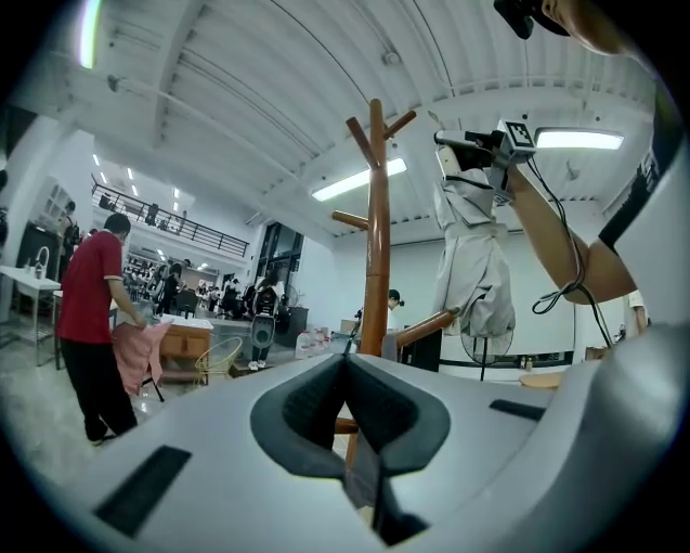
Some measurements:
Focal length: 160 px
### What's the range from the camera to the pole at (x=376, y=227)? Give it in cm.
I'd estimate 25.5 centimeters.

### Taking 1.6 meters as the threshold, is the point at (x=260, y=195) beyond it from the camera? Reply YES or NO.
YES.

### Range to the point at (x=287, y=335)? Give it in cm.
360.7 centimeters or so.

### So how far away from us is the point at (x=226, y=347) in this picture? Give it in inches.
109.7 inches, roughly.

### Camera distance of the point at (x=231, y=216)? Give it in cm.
Estimated at 678.4 centimeters.

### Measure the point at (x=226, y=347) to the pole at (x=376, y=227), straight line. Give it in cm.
About 384.4 centimeters apart.

